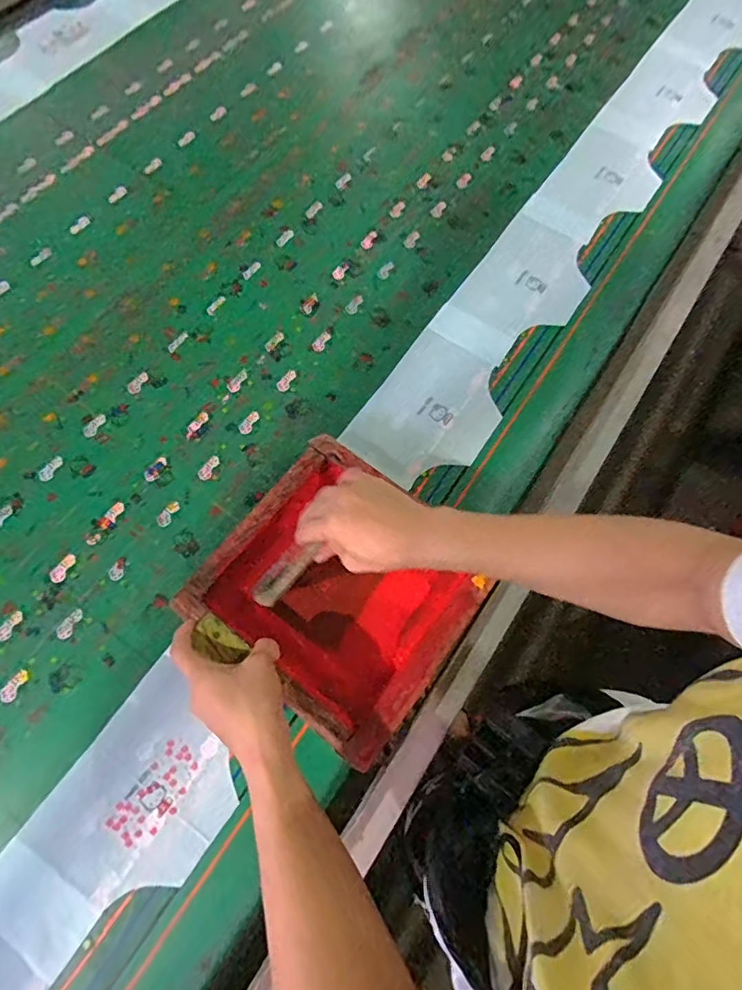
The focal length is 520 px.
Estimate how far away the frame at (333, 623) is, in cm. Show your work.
Endpoints: (244, 517), (434, 681)
True span ≈ 26.8 cm
Span in the image = √((434 - 244)² + (681 - 517)²) = 251 px
Distance = focal length · true span / span in the image = 520 · 26.8 / 251 = 55.5 cm
